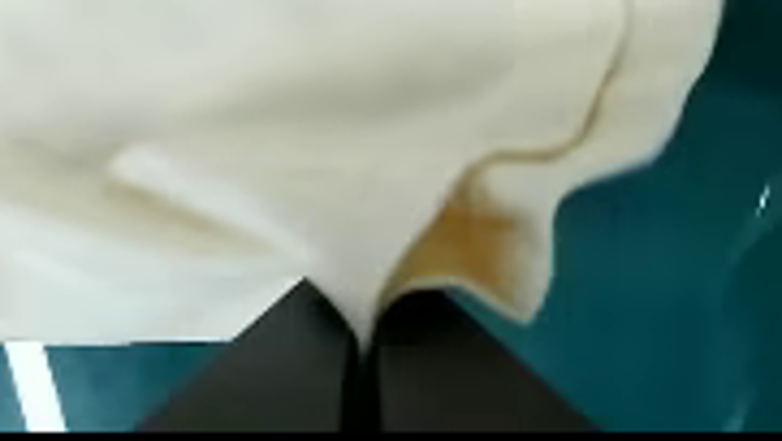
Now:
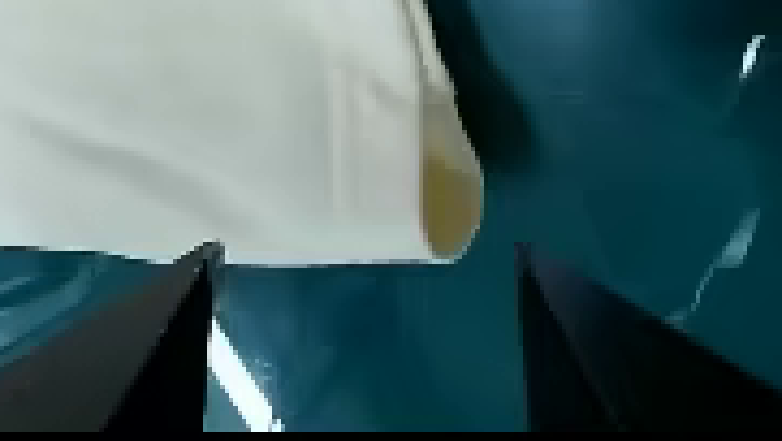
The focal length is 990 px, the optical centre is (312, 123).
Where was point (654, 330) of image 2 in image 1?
on the gripper
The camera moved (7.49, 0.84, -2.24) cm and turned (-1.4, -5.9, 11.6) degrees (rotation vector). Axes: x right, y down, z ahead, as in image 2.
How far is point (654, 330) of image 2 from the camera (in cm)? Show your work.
In image 1: it moves with the camera, so can't triangulate
Estimated depth ≈ 12.7 cm
